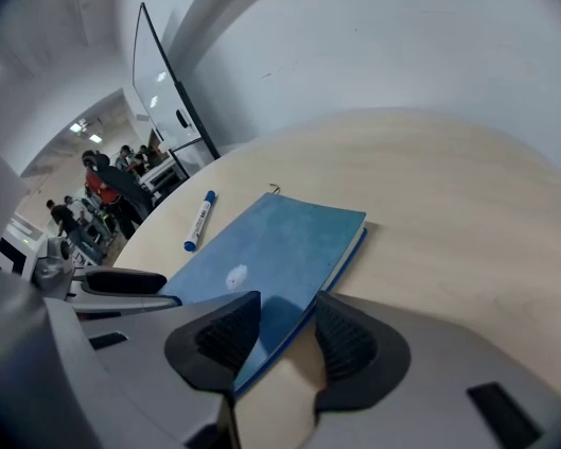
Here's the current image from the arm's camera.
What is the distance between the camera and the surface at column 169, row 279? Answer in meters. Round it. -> 0.19 meters
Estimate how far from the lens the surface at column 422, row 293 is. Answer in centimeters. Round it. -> 8 centimeters
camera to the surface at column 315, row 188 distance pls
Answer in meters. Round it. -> 0.21 meters
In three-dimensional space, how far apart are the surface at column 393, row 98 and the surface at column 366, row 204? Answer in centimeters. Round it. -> 55 centimeters
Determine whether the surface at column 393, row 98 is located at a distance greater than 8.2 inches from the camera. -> Yes
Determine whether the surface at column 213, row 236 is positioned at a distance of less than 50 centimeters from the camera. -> Yes
